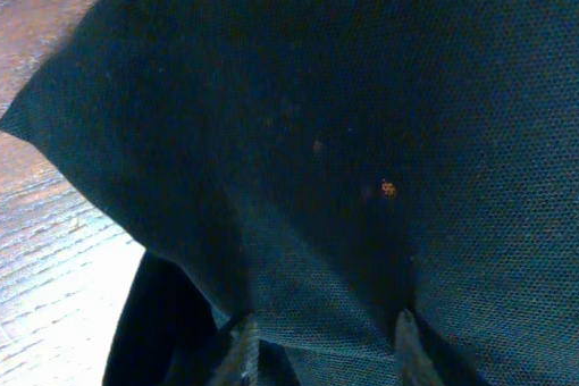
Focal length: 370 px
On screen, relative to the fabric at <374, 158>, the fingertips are lower.
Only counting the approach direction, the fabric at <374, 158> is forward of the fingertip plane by 1.1 centimeters.
